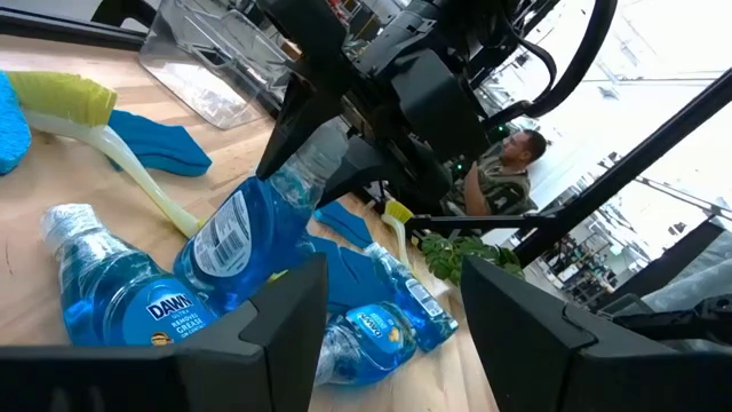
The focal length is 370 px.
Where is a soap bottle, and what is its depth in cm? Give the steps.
Location: (243, 247)
Endpoints: (243, 182), (299, 238)
Span in the image = sqrt((299 - 243)^2 + (238 - 182)^2) = 79 px
Actual span: about 5.6 cm
Distance from the camera = focal length * actual span / span in the image = 370 * 5.6 / 79 = 26.2 cm
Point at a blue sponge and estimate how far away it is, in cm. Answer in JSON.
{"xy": [164, 147], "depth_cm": 38.0}
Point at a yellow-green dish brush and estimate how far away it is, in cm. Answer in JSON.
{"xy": [66, 103], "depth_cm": 28.6}
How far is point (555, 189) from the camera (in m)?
4.17
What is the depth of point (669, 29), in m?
3.59
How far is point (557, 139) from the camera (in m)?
4.23
